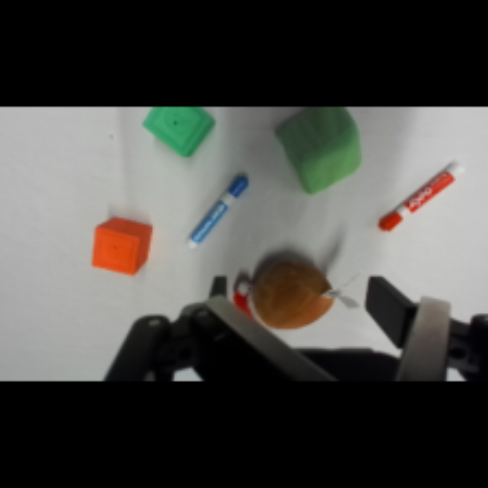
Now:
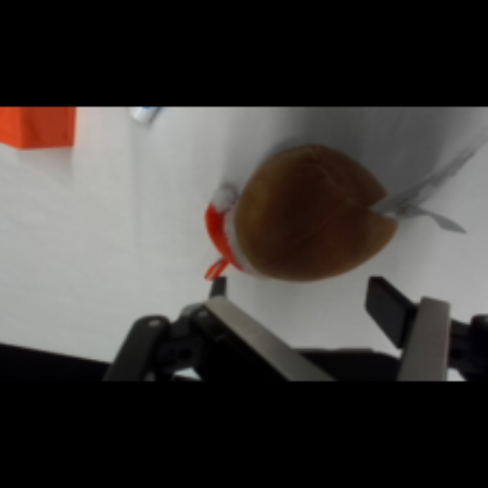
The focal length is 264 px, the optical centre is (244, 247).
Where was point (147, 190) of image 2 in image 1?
[193, 280]
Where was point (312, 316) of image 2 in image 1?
[296, 342]
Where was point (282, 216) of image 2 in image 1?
[281, 302]
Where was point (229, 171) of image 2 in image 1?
[243, 267]
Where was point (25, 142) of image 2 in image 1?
[135, 270]
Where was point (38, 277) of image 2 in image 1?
[112, 340]
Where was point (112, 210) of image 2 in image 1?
[170, 293]
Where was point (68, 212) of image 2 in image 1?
[140, 297]
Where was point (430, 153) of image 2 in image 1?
[346, 252]
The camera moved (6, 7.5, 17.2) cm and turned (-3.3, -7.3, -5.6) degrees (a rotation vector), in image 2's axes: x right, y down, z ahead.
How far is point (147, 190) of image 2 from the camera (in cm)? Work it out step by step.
Same point in image 1: (193, 280)
Lens distortion: small
Without the rotation = (193, 280) rotated by (3.3, 7.3, 5.6) degrees = (225, 261)
Disparity in x = 225 − 147 = 78 px
Pixels from centre = 225 − 244 = -19 px
Depth = (focal length × move right − pixels from centre × move ahead) / disparity = (264 × 6 − (-19) × 17.2) / 78 = (1584 − (-326.8)) / 78 = 1910.8 / 78 = 24.5 cm
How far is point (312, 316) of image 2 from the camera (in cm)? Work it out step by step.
Same point in image 1: (296, 342)
Lens distortion: small
Without the rotation = (296, 342) rotated by (3.3, 7.3, 5.6) degrees = (322, 334)
Disparity in y = 334 − 316 = 18 px
Pixels from centre = 334 − 247 = 87 px
Depth = (focal length × move down − pixels from centre × move ahead) / disparity = (264 × 7.5 − 87 × 17.2) / 18 = (1980 − 1496.4) / 18 = 483.6 / 18 = 26.9 cm
